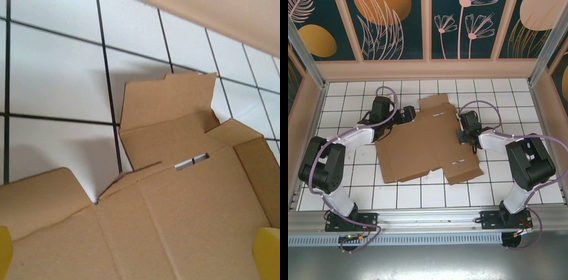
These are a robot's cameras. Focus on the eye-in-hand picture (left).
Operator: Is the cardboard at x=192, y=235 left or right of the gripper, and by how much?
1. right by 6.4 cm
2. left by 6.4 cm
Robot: 1
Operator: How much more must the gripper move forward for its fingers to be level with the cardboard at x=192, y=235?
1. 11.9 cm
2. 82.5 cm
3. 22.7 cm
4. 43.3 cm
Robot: 1
